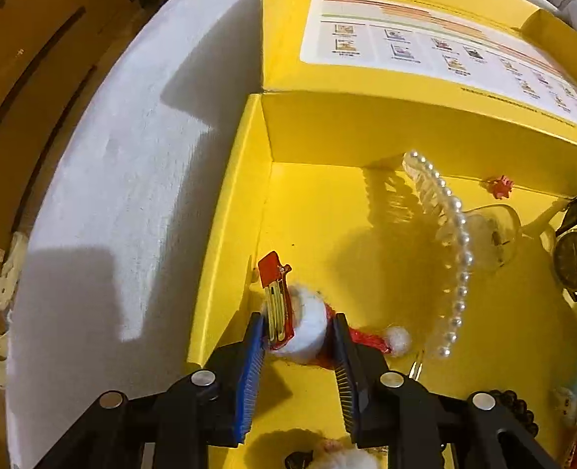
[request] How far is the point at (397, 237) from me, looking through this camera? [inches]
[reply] About 6.4 inches
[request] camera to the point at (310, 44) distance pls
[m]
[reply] About 0.167 metres
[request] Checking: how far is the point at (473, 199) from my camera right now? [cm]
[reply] About 16.9 centimetres
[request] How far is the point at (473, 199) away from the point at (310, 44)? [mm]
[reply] About 142 millimetres
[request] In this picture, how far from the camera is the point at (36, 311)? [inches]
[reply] About 6.2 inches
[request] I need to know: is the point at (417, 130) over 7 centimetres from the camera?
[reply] Yes
